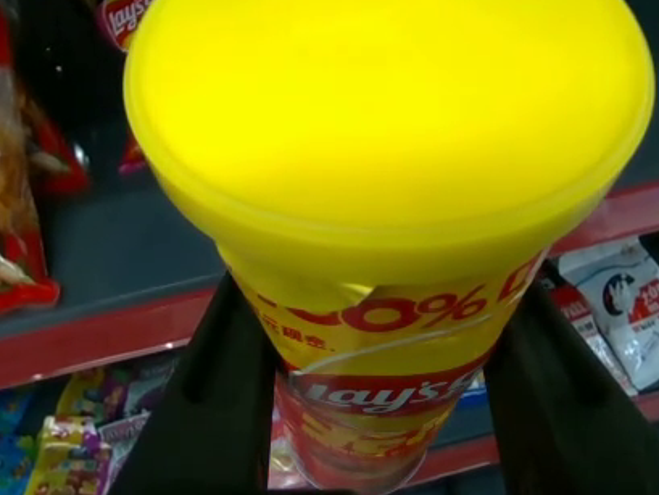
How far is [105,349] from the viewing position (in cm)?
37.7

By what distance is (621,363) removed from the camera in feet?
2.318

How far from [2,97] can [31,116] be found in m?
0.051

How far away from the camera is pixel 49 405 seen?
2.581ft

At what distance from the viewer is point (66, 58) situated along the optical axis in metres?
0.522

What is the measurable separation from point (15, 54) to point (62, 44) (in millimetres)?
59

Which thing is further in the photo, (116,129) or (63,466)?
(63,466)

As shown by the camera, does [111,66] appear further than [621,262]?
No

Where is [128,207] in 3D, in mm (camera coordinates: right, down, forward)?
(-178, -35, 466)

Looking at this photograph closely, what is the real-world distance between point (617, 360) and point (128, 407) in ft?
2.309

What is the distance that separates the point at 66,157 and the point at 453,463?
0.583 metres

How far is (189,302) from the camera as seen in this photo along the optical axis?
36.5 cm

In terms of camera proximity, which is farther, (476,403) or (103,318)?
(476,403)

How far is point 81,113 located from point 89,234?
17.1 cm

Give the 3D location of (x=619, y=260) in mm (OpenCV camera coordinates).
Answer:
(434, 20, 775)

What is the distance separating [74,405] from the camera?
0.773 metres

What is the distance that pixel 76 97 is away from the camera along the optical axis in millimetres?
544

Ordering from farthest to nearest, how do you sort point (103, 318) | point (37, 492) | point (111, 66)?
point (37, 492) → point (111, 66) → point (103, 318)

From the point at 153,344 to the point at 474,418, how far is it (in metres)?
0.476

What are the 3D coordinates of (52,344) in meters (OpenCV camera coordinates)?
(-0.201, 0.070, 0.377)

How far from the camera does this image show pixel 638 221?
375 millimetres

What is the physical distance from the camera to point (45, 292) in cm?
38.5

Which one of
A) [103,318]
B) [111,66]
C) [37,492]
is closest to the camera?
[103,318]
